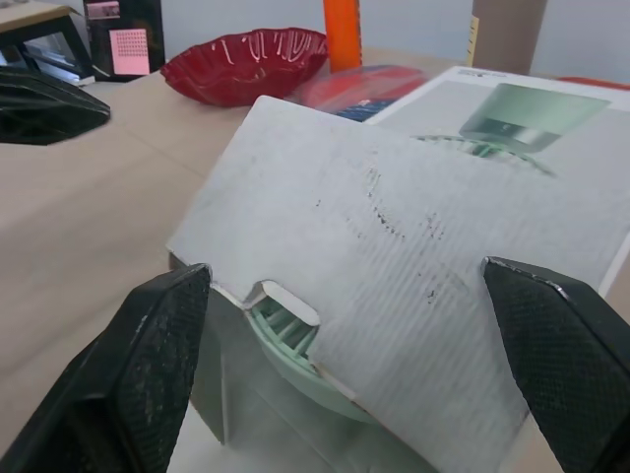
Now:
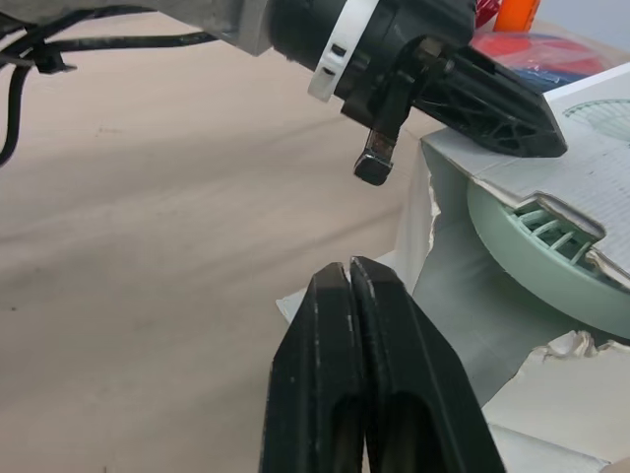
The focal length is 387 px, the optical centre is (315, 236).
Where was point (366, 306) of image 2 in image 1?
on the gripper
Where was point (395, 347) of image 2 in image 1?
on the gripper
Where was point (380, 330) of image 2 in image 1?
on the gripper
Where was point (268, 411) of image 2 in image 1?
on the gripper
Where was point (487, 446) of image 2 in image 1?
on the gripper
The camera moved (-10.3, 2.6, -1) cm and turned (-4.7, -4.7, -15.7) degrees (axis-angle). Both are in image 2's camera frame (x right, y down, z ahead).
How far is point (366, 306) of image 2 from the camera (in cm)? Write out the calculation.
Same point in image 1: it moves with the camera, so can't triangulate
Estimated depth ≈ 7.2 cm
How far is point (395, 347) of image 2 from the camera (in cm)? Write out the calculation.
Same point in image 1: it moves with the camera, so can't triangulate
Estimated depth ≈ 6.2 cm
